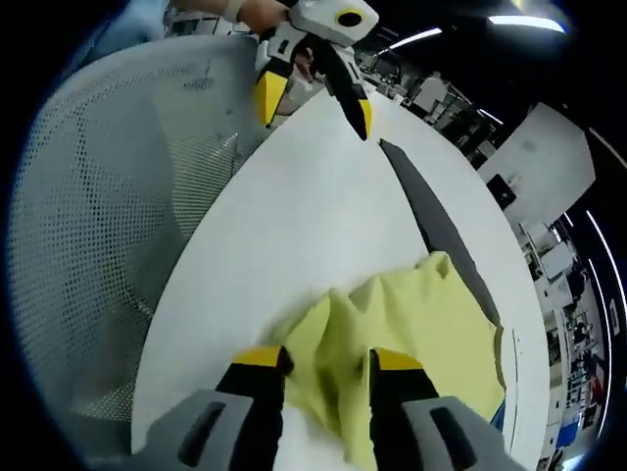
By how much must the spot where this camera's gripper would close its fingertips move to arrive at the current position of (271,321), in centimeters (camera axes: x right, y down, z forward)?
(-4.7, -0.6, 0.7)

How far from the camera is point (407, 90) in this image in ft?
12.16

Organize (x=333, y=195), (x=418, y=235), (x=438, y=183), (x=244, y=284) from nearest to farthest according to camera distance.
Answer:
1. (x=244, y=284)
2. (x=333, y=195)
3. (x=418, y=235)
4. (x=438, y=183)

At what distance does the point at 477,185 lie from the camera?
0.78m

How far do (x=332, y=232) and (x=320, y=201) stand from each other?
0.04m

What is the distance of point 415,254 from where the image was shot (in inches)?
9.54

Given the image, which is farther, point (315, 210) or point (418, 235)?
point (418, 235)

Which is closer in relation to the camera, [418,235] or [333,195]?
[333,195]

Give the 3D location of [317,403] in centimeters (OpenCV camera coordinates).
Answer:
(-0.4, 9.5, 10.3)

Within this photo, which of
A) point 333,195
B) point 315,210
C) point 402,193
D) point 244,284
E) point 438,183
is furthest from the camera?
point 438,183

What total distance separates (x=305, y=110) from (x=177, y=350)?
1.469 ft

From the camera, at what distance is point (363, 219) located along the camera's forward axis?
9.18 inches

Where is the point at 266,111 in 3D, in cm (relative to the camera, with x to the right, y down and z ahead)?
(-4.2, -10.4, 12.4)

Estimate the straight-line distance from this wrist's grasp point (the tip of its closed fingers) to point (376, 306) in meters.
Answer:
0.04

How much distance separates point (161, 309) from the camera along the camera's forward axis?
0.341 feet

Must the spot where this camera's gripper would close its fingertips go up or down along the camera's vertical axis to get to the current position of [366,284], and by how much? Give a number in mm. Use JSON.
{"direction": "up", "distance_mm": 27}

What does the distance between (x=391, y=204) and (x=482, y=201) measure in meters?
0.68

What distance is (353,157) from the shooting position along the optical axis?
12.19 inches

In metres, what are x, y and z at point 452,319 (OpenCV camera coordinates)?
(0.139, 0.074, 0.185)

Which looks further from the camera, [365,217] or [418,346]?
[365,217]

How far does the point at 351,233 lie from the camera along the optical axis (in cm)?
21.3

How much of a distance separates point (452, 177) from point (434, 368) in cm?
64.0

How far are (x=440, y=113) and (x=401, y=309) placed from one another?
5.99m

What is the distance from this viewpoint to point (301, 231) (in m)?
0.19

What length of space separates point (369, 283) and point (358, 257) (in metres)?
0.04

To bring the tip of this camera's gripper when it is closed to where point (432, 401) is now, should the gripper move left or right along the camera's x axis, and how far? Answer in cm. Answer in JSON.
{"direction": "right", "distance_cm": 2.9}

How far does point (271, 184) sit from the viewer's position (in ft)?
0.67
